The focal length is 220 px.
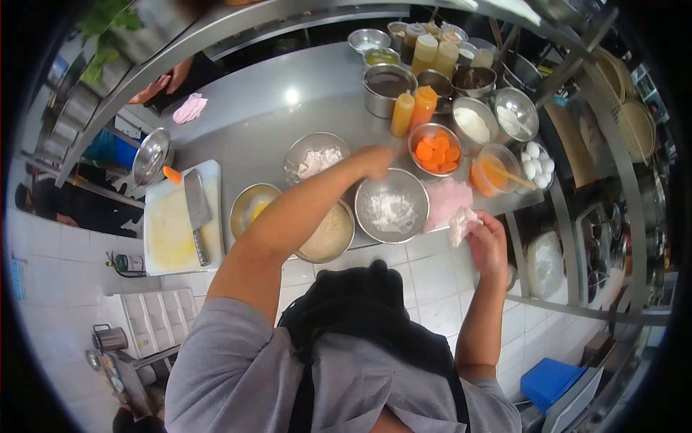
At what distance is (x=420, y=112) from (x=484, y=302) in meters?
0.466

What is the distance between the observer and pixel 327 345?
0.256m

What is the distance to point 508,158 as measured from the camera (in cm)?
52.3

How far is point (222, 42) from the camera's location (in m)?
1.086

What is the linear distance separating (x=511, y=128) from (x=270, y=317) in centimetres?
79.5

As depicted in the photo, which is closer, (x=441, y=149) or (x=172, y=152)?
(x=441, y=149)

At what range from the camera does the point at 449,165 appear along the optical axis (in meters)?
0.544

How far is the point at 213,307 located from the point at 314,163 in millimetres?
453

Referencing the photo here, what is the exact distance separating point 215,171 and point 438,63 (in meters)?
0.799

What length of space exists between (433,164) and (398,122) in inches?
5.84

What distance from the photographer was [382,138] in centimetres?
73.3

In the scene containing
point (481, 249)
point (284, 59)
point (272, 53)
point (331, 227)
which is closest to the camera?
point (481, 249)

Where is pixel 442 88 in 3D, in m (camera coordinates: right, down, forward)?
(0.316, -0.413, 0.598)

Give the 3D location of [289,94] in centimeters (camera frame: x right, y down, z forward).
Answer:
(-20.4, -42.4, 68.8)

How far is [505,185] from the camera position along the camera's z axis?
0.556 m

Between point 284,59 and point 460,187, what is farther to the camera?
point 284,59

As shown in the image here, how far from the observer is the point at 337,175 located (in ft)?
1.245

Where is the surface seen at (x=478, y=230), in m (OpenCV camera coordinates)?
(0.221, 0.029, 0.323)

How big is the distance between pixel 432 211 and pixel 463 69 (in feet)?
1.526

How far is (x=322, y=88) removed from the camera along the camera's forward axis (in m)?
0.692

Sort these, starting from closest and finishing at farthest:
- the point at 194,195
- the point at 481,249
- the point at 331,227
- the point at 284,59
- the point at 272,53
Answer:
1. the point at 481,249
2. the point at 331,227
3. the point at 194,195
4. the point at 284,59
5. the point at 272,53

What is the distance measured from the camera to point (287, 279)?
134.7 centimetres
